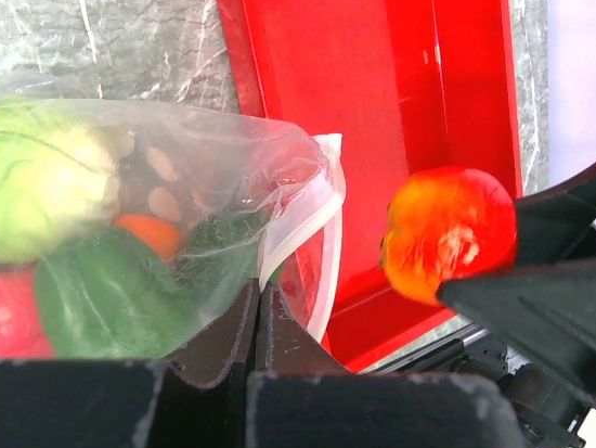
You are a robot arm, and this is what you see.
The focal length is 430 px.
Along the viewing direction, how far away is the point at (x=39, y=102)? 275 mm
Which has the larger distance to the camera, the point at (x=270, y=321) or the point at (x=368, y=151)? The point at (x=368, y=151)
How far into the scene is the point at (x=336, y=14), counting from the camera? 409 mm
